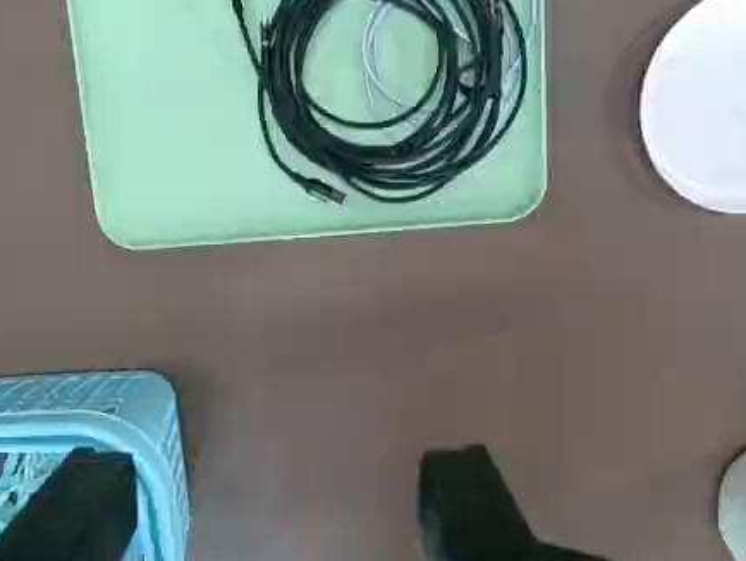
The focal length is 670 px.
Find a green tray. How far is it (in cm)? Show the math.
Position in the image: (150, 88)
Endpoints: (78, 85), (544, 49)
Size in the image = √((544 − 78)² + (85 − 49)²) = 467 px
Actual size ≈ 38.2 cm
Distance from the camera = focal length × actual size / size in the image = 670 × 38.2 / 467 = 54.8 cm
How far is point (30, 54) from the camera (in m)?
0.542
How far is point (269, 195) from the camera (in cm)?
56.3
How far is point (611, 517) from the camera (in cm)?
62.3
